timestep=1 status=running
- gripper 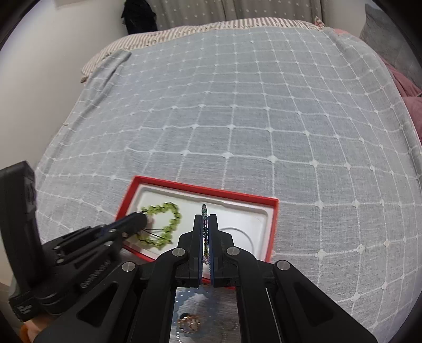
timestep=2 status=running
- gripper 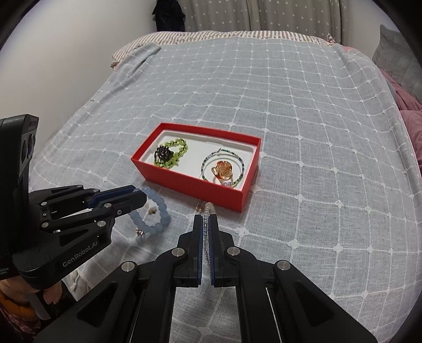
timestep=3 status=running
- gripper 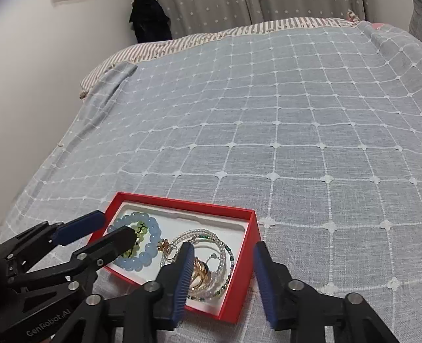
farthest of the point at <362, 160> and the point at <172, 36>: point at <172, 36>
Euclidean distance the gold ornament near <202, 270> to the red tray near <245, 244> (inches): 1.9
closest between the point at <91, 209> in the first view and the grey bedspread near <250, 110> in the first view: point at <91, 209> in the first view
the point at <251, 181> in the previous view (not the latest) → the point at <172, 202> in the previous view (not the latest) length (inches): 5.4
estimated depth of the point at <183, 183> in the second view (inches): 9.8
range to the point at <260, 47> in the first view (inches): 18.4
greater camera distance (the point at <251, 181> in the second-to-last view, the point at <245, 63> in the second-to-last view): point at <245, 63> in the second-to-last view
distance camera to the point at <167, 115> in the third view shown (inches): 22.8
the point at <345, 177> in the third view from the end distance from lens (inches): 8.6
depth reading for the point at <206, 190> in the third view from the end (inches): 7.8
